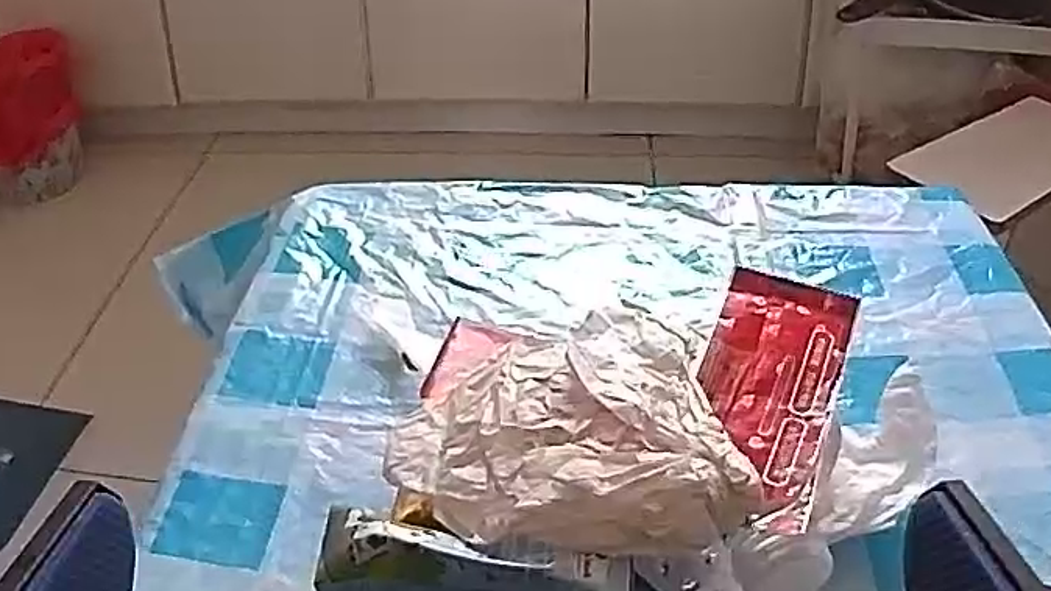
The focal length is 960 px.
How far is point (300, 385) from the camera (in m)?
0.519
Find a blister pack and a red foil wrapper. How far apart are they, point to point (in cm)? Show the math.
Blister pack: pixel (708, 590), depth ≈ 39.6 cm
Red foil wrapper: pixel (786, 379), depth ≈ 42.3 cm
Gap across the image ≈ 9.8 cm
Depth gap = 42.3 − 39.6 = 2.7 cm
Distance = √(gap across the image² + depth gap²) = √(9.8² + 2.7²) = 10.2 cm
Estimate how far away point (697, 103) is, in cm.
160.9
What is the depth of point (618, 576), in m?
0.343
